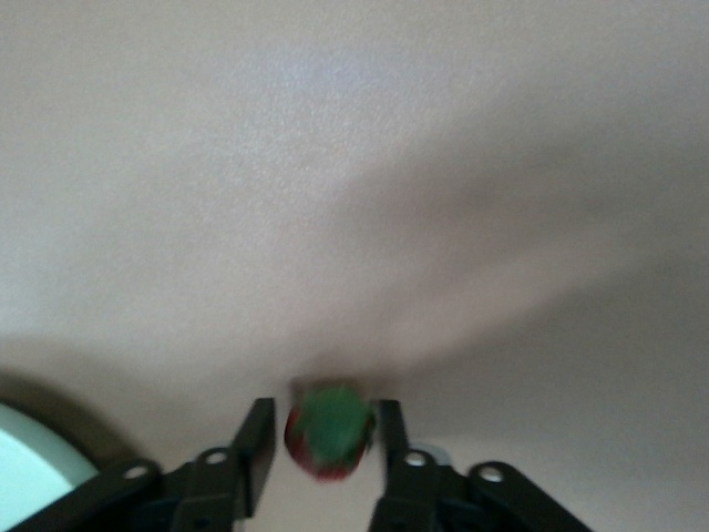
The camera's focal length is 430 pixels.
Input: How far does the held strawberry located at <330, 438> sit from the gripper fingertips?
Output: 21 mm
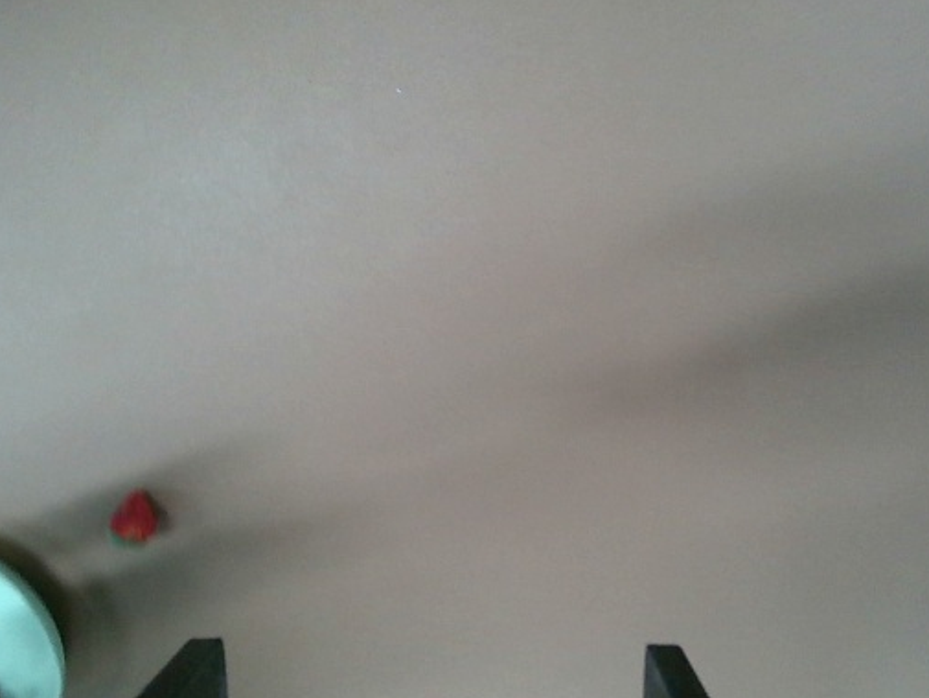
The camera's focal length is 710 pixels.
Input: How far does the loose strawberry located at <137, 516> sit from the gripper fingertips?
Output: 412 mm
